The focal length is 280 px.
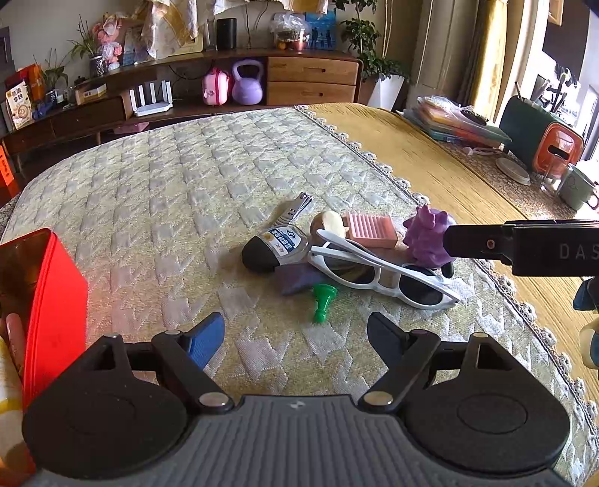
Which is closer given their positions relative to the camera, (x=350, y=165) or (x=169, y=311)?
(x=169, y=311)

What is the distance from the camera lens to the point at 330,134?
1.342ft

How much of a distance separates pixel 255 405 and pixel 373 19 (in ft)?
6.10

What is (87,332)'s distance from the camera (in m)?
0.16

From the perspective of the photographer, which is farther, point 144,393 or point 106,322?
point 106,322

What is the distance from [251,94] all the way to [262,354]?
1509 millimetres

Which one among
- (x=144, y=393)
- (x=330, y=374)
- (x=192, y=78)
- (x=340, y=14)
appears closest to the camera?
(x=144, y=393)

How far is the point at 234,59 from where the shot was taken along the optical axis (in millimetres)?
1274

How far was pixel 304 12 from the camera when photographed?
122.9cm

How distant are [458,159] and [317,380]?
42.3 centimetres

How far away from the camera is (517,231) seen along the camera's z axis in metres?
0.10

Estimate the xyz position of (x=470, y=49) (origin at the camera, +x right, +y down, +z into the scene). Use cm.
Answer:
(97.6, -112.3, 103.5)

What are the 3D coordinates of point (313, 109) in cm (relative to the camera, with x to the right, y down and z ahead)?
(3.2, -27.0, 49.1)

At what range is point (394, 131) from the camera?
1.474ft

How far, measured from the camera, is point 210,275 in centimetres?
21.1

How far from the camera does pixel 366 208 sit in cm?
28.1

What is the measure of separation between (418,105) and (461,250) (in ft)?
1.66

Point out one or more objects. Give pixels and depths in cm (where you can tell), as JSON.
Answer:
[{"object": "nail clipper", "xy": [296, 210], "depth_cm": 26.1}, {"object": "green holder", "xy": [531, 131]}, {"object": "pink ribbed block", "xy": [371, 229], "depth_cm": 24.7}, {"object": "green pawn", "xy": [323, 300], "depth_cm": 19.0}, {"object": "red tin box", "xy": [56, 300]}, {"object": "cup", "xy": [576, 187]}]
